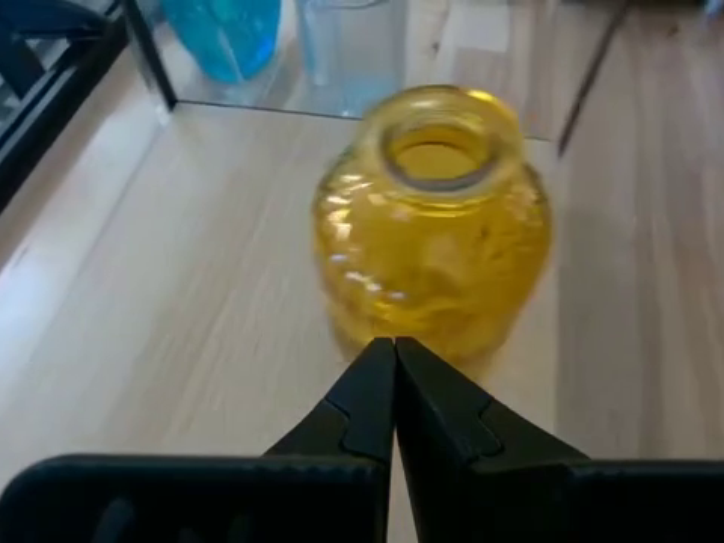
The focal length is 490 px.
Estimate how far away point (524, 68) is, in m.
0.329
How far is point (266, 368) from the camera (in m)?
0.192
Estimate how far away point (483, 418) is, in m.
0.070
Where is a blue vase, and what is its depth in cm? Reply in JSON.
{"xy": [227, 29], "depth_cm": 29.5}
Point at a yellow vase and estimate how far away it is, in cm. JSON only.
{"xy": [432, 213], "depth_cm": 11.7}
